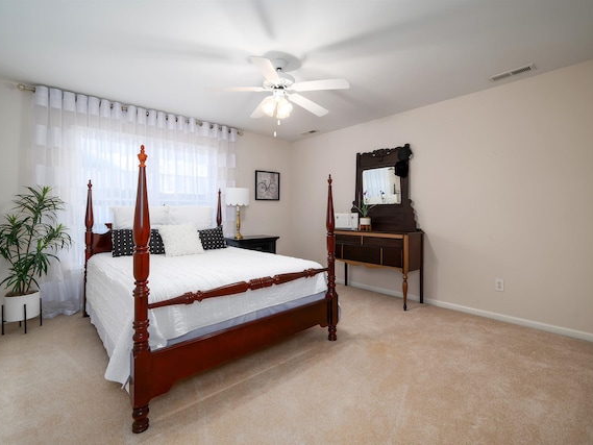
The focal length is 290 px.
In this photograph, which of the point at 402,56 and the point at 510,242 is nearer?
the point at 402,56

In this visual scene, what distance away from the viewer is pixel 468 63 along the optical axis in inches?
101

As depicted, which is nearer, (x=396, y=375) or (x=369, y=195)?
(x=396, y=375)

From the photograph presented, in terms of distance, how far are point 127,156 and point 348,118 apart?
2914mm

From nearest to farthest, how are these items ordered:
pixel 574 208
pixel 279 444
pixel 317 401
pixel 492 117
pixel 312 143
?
pixel 279 444
pixel 317 401
pixel 574 208
pixel 492 117
pixel 312 143

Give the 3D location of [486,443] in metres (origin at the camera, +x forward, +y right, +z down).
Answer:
(1.43, 0.94, 1.09)

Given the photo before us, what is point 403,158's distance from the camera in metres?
3.76

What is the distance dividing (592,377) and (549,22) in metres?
2.47

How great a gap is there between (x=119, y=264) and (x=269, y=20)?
2.31 m

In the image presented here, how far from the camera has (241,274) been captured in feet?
6.96

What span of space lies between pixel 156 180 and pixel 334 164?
2.61 metres

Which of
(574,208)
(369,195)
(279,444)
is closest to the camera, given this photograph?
(279,444)

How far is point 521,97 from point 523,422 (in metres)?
2.87

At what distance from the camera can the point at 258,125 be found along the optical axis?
14.8 feet

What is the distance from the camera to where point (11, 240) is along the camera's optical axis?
113 inches

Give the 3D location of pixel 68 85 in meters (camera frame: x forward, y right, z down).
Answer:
(3.16, -2.40, -1.44)

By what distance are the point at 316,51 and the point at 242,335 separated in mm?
2262

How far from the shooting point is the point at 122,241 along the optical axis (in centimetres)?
312

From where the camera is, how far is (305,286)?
247cm

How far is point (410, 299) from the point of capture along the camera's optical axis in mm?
3821

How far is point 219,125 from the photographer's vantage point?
4.49 meters

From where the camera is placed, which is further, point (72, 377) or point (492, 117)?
point (492, 117)

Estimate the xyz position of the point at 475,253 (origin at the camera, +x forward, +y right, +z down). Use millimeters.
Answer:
(3253, 2015, 349)
